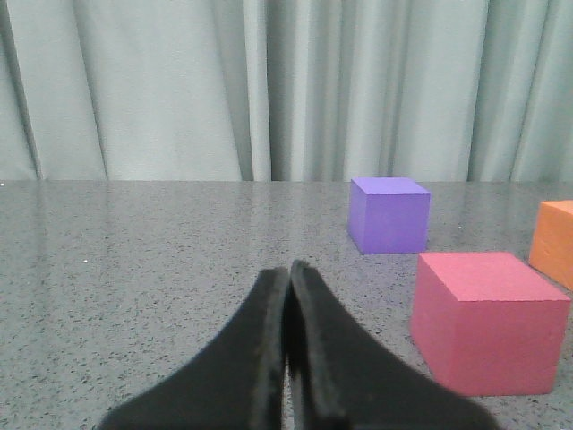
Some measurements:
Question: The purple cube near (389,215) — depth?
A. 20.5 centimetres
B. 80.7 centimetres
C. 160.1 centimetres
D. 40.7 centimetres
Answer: D. 40.7 centimetres

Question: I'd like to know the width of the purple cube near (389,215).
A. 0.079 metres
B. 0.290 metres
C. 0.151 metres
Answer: A. 0.079 metres

